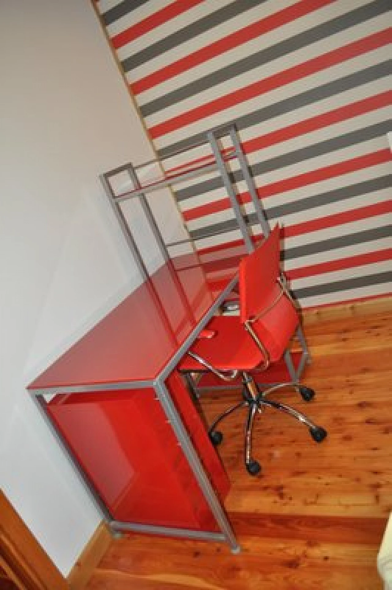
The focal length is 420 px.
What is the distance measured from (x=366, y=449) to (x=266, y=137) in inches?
70.9

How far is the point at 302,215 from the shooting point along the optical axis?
8.70 feet

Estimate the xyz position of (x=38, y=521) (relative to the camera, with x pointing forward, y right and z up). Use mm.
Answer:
(1639, -621, -889)

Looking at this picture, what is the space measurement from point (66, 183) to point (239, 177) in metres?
1.12

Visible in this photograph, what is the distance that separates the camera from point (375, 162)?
7.79ft

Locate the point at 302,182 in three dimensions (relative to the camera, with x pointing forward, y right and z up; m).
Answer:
(2.56, 0.65, 0.69)

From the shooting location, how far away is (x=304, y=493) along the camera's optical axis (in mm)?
1738

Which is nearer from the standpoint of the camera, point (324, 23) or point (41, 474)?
point (41, 474)

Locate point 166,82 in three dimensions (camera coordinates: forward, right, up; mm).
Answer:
(2613, -185, 1329)

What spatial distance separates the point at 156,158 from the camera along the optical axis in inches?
112

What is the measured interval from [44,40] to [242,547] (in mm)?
2472

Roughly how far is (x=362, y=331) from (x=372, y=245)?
54 centimetres

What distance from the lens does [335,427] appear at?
199cm

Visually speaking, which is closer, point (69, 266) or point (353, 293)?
point (69, 266)

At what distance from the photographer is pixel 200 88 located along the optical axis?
2562mm

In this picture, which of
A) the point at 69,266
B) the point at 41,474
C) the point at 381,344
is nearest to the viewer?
the point at 41,474

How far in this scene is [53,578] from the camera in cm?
162

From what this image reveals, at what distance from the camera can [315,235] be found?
2672mm

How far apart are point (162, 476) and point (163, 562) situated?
0.42 m

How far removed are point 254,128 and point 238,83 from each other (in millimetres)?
274

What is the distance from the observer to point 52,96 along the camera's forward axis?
2072 millimetres

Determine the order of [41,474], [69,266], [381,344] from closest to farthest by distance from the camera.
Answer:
[41,474]
[69,266]
[381,344]
